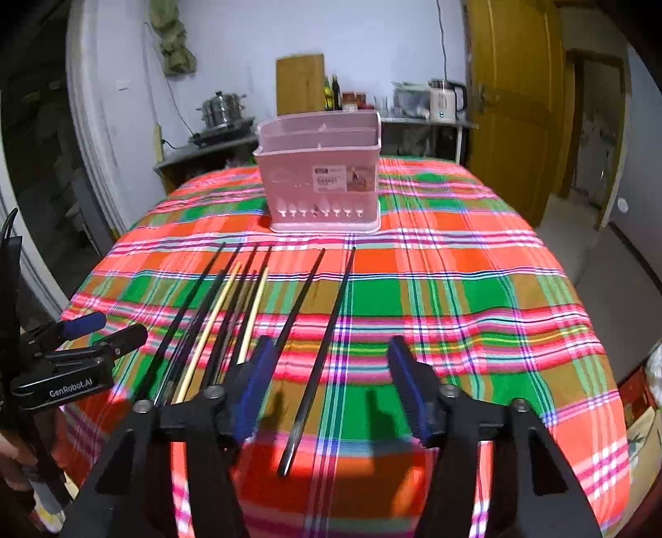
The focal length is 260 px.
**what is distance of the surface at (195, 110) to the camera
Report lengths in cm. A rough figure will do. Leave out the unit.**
131

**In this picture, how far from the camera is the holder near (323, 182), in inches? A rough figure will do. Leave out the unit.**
11

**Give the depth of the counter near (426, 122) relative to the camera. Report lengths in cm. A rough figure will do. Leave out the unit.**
105

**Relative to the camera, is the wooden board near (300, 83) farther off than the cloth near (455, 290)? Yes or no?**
yes

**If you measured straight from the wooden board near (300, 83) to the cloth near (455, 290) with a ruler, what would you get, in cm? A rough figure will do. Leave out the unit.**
162

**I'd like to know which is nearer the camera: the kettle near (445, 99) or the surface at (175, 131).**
kettle near (445, 99)

